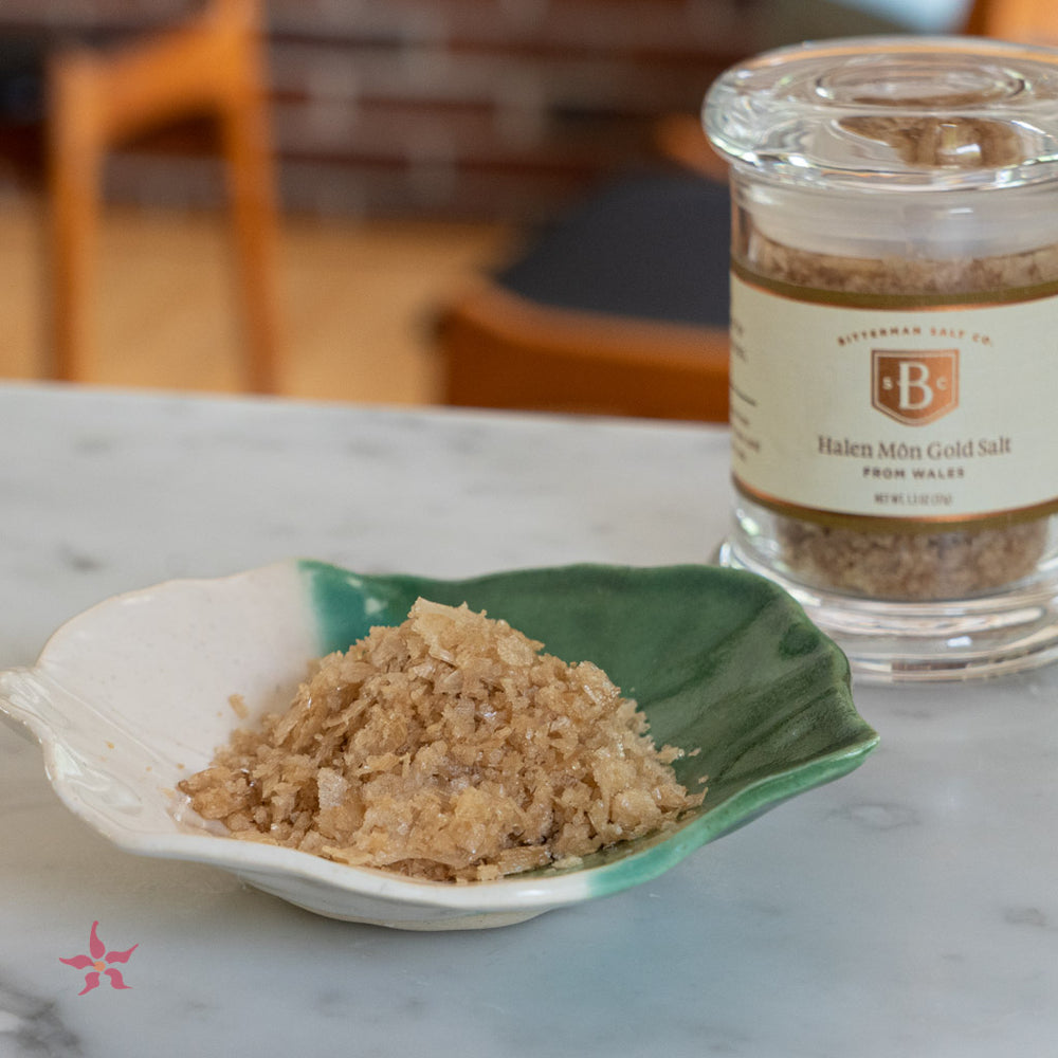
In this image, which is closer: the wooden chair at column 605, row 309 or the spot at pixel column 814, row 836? The spot at pixel column 814, row 836.
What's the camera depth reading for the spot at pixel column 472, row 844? 1.10 m.
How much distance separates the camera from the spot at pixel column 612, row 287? 2.05 m.
